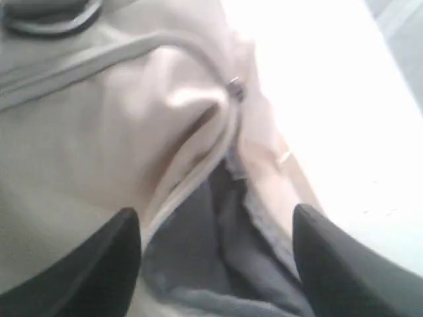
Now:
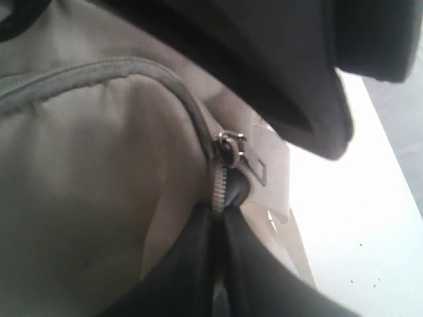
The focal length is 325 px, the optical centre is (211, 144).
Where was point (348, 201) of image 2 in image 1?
[362, 148]
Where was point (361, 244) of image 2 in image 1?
[377, 182]
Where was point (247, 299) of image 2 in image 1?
on the gripper
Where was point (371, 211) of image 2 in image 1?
[387, 154]
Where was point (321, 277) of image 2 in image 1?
[336, 209]
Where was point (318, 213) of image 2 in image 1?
[331, 160]
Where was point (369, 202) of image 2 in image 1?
[384, 147]
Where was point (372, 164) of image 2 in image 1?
[388, 114]
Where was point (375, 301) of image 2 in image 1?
[393, 227]
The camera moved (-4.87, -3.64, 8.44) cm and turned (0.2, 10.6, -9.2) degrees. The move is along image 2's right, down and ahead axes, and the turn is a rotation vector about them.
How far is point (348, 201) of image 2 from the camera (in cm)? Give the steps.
Same point in image 1: (362, 148)
Lens distortion: small
With the camera's turn undone = (362, 148) rotated by (-0.2, -10.6, 9.2) degrees = (292, 167)
Shift in x = 292 - 348 = -56 px
Pixels from centre = 292 - 211 = 81 px
Depth = (focal length × move right - pixels from centre × move ahead) / shift = (325 × (-4.87) - 81 × 8.44) / (-56) = (-1582.75 - 683.64) / (-56) = -2266.39 / (-56) = 40.5 cm
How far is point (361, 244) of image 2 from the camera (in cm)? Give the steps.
Same point in image 1: (377, 182)
Lens distortion: small
With the camera's turn undone = (377, 182) rotated by (-0.2, -10.6, 9.2) degrees = (300, 200)
Shift in x = 300 - 361 = -61 px
Pixels from centre = 300 - 211 = 89 px
Depth = (focal length × move right - pixels from centre × move ahead) / shift = (325 × (-4.87) - 89 × 8.44) / (-61) = (-1582.75 - 751.16) / (-61) = -2333.91 / (-61) = 38.3 cm
